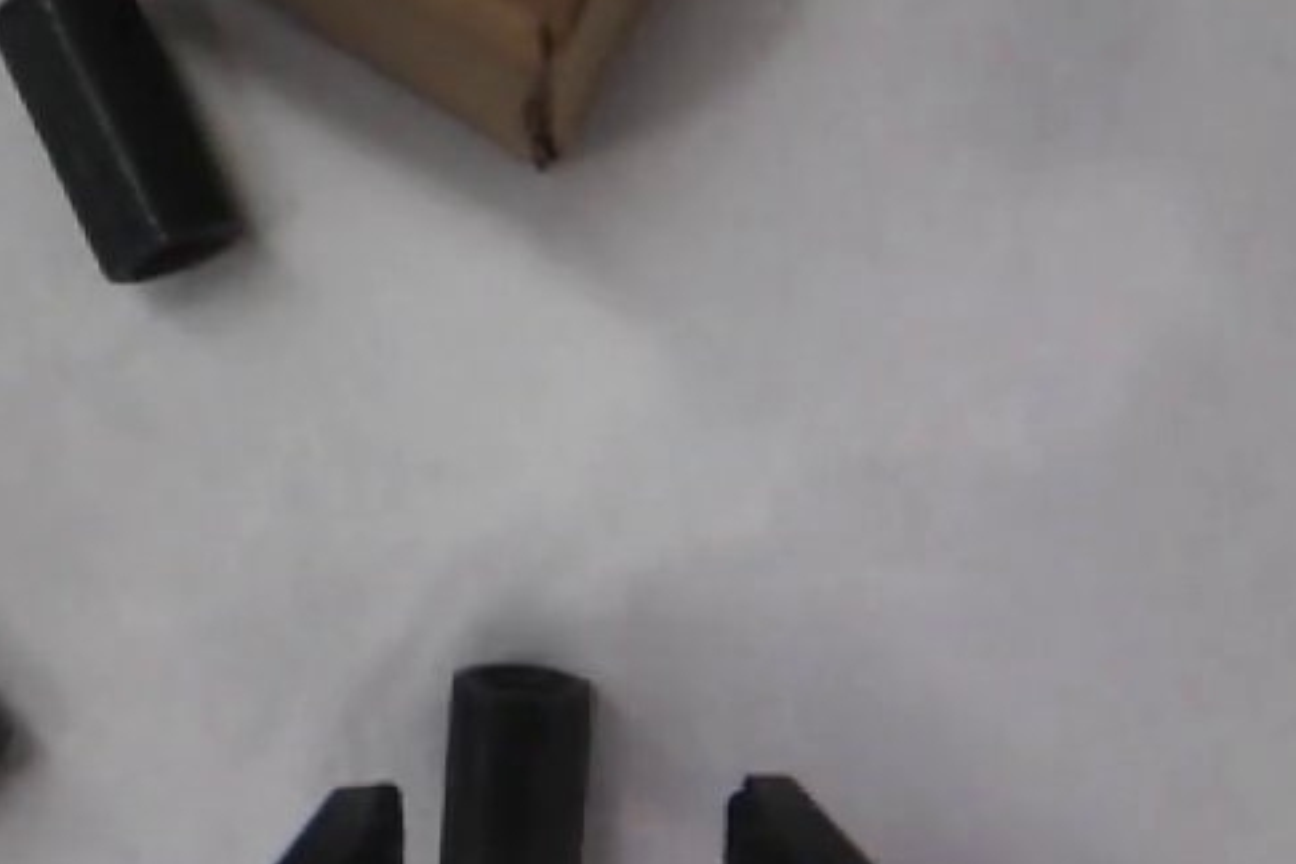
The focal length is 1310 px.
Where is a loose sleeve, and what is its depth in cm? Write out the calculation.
Position in the image: (510, 801)
Edges: (443, 815), (584, 826)
Size in the image = sqrt((584 - 443)**2 + (826 - 815)**2) = 141 px
Physical size ~ 1.8 cm
Distance = focal length * physical size / size in the image = 1310 * 1.8 / 141 = 16.7 cm
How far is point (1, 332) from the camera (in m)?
0.173
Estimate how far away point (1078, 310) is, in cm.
17.2
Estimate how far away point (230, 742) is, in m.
0.175
